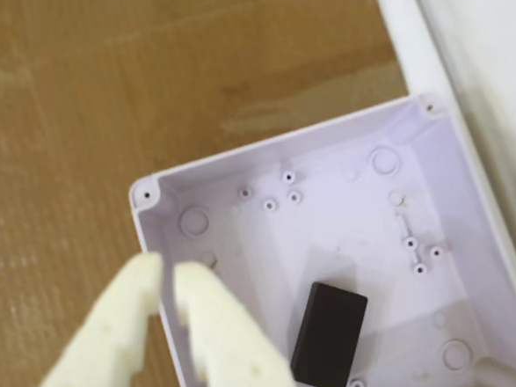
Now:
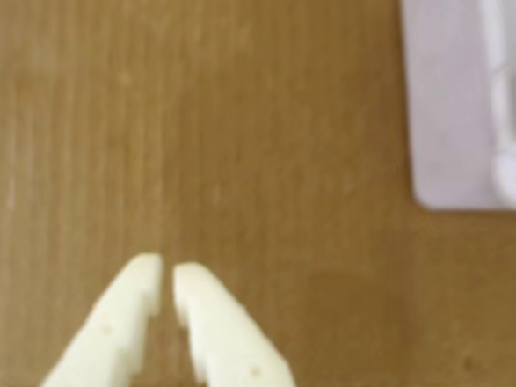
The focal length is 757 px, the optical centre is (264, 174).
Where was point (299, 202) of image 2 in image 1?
out of view
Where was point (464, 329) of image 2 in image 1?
out of view
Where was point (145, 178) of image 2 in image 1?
out of view
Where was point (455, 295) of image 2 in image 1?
out of view
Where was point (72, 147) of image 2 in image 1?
out of view
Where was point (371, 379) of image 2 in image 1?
out of view
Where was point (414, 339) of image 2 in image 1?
out of view
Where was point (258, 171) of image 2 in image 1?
out of view
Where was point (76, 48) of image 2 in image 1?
out of view
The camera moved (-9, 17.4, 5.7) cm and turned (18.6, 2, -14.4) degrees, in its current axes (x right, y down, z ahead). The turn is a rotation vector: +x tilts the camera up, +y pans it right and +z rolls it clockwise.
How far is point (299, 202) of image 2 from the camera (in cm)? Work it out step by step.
In image 1: out of view, so can't triangulate
Depth by eye ~ 16.9 cm
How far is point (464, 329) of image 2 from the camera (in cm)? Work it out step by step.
In image 1: out of view, so can't triangulate
Depth by eye ~ 17.1 cm
